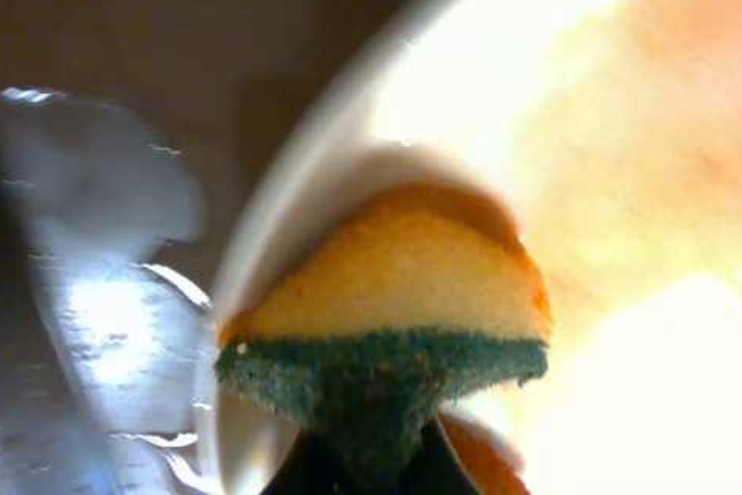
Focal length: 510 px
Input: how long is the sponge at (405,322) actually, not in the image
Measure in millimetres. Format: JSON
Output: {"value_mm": 44}
